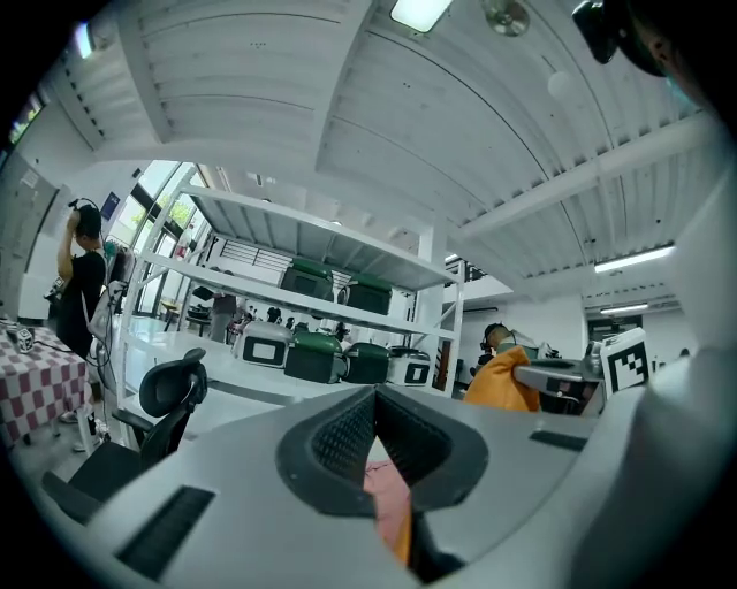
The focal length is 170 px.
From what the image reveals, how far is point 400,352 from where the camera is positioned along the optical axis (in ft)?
3.92

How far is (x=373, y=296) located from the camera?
3.395 feet

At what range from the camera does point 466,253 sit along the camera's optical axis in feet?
7.12

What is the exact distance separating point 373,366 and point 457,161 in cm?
182.8

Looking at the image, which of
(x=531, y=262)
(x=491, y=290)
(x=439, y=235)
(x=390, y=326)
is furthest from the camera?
(x=491, y=290)

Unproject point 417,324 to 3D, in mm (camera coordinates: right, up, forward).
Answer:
(273, -171, 1010)

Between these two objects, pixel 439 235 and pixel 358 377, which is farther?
pixel 439 235

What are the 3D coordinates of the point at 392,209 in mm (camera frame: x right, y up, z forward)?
(215, 914, 1712)

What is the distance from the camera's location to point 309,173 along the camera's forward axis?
1.43m

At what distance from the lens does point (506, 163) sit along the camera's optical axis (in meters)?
1.08

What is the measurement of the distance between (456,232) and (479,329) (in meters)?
3.35

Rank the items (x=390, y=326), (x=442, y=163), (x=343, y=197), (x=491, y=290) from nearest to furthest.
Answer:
(x=390, y=326)
(x=442, y=163)
(x=343, y=197)
(x=491, y=290)

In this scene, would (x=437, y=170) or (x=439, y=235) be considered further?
(x=439, y=235)

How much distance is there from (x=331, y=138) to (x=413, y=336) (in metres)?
2.02

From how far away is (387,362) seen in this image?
107.6 cm

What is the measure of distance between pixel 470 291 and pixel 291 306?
381.5 centimetres

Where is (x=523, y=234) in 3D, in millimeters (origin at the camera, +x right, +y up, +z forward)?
(2005, 828, 1796)

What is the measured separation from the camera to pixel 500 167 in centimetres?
113.3

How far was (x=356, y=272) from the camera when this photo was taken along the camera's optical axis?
4.984 feet

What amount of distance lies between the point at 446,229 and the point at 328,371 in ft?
6.35

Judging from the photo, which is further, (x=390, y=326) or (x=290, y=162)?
(x=290, y=162)

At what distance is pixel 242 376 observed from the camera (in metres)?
0.63

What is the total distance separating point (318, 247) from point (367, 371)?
898mm
